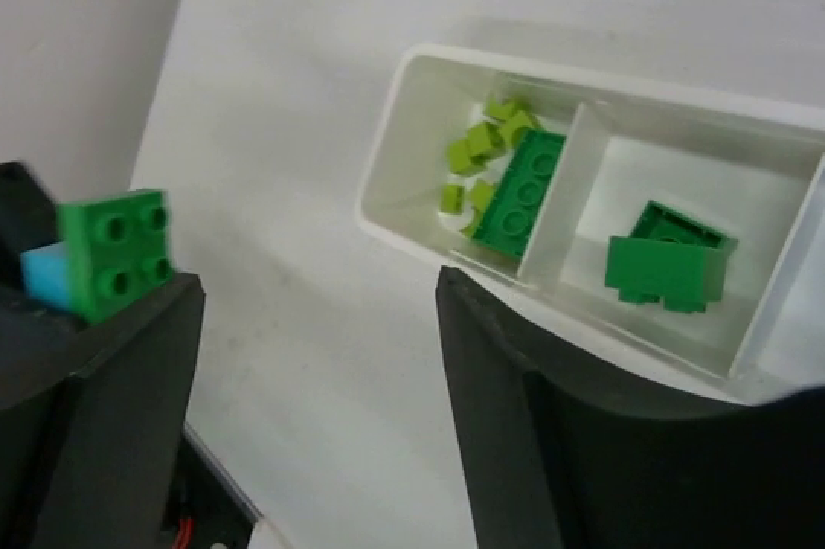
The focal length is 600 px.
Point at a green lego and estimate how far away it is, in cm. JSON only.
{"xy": [115, 235], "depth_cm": 17.2}
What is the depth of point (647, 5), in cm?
28.0
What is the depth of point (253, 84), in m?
0.499
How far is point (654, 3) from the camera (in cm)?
27.7
